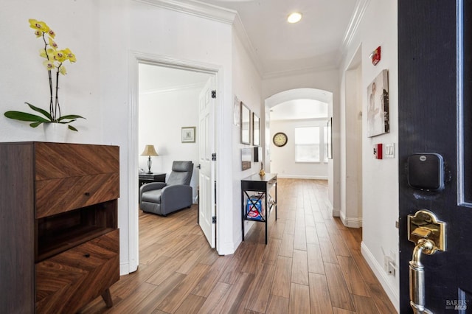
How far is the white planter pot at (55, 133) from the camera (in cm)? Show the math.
Edge pixels: (43, 129), (68, 129)
Physical size ≈ 16.6 cm
Size in the image = 68 - 43 = 25 px
Focal length ≈ 190 px
Distance = focal length * physical size / size in the image = 190 * 16.6 / 25 = 126.2 cm
